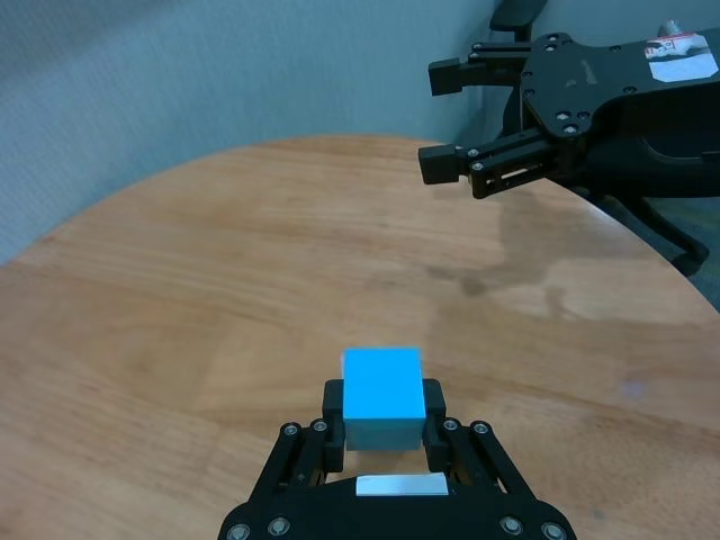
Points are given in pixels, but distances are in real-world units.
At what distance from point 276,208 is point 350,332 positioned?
14.9cm

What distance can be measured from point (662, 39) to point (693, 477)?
21.8 centimetres

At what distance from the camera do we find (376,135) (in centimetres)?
44.2

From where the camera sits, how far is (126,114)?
43.5 centimetres

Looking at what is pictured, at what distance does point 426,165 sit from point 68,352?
11.43 inches

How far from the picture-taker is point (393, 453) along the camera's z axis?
250mm

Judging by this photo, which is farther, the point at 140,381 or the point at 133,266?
the point at 133,266

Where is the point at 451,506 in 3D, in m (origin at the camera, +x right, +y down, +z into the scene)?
(0.022, 0.053, 0.100)

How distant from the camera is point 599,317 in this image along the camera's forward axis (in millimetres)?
287

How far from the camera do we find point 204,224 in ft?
1.29

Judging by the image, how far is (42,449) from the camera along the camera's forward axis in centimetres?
27.7

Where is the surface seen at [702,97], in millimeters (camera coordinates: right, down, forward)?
(151, -77, 191)

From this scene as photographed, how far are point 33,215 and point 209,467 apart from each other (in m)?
0.30

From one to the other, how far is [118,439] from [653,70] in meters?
0.35

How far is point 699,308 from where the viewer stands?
28.2 cm

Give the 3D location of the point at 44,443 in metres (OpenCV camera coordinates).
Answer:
(-0.198, 0.108, 0.279)

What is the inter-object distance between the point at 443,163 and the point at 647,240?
4.380 feet

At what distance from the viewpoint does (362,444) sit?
0.555 feet

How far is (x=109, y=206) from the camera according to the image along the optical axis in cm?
42.6

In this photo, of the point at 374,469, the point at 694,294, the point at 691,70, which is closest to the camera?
the point at 691,70

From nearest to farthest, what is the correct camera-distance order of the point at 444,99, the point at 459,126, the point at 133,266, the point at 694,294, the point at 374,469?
the point at 374,469, the point at 694,294, the point at 133,266, the point at 444,99, the point at 459,126

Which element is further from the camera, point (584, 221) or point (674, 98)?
point (584, 221)

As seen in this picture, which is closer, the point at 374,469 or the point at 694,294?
the point at 374,469
